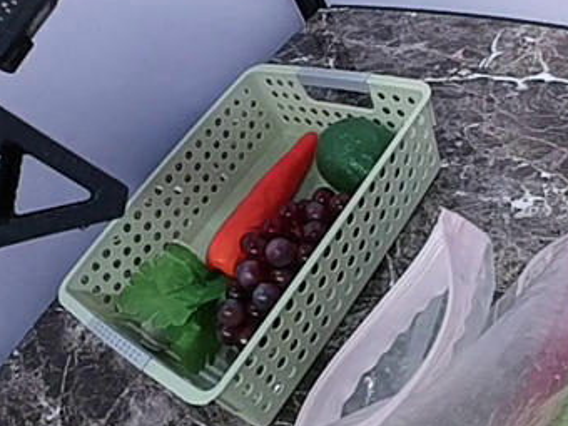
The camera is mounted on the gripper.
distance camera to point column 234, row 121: 0.557 m.
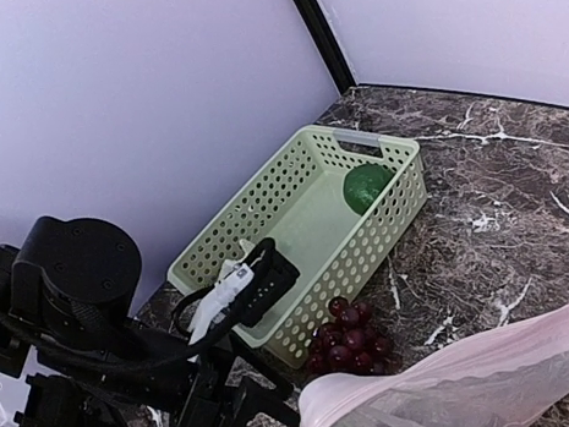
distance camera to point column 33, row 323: 0.222 m.
